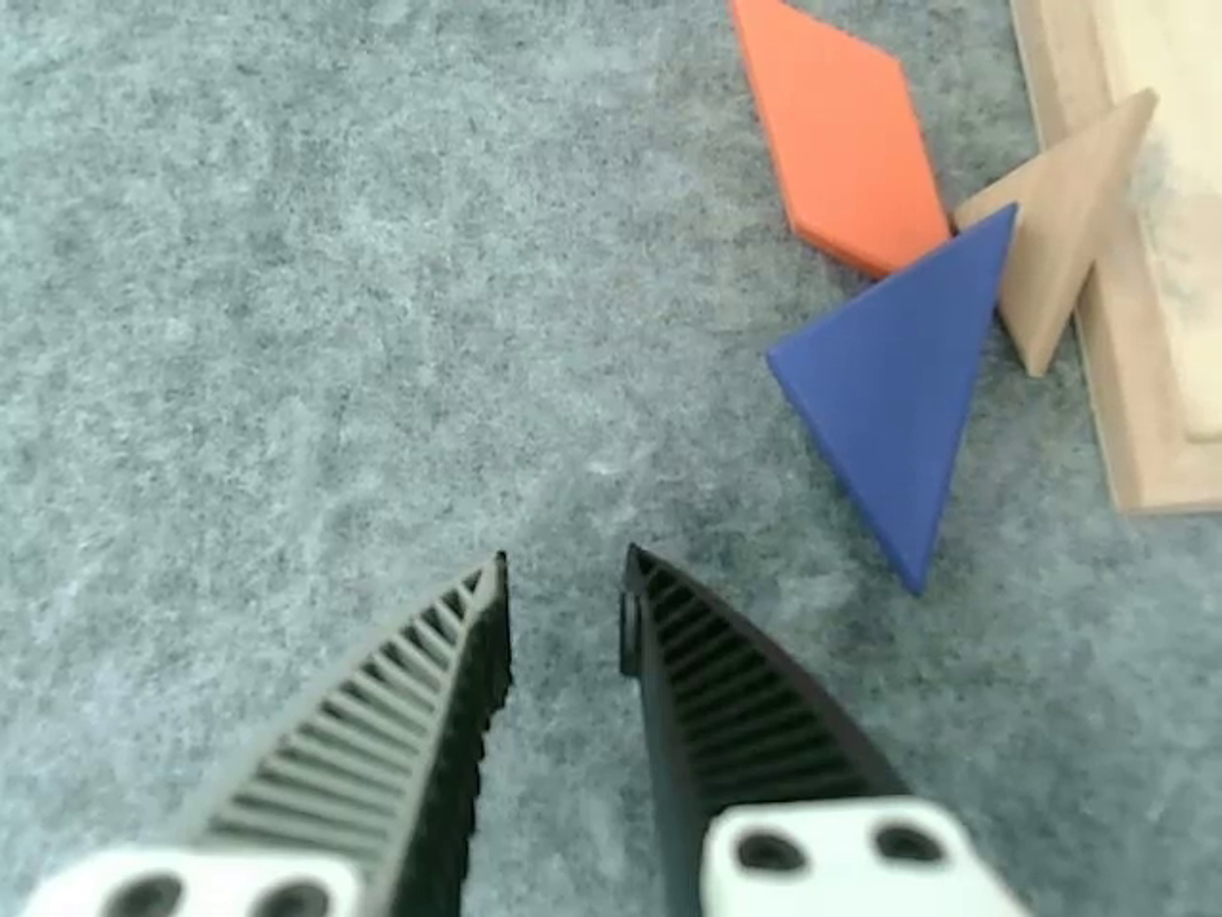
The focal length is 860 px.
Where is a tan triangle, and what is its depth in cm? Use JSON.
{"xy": [1062, 220], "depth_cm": 14.6}
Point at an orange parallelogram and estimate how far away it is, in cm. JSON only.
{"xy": [839, 128], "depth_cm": 15.6}
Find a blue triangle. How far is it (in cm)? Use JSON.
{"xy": [905, 386], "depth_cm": 14.3}
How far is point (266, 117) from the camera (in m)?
0.17
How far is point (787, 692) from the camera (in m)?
0.10
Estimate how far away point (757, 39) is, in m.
0.16
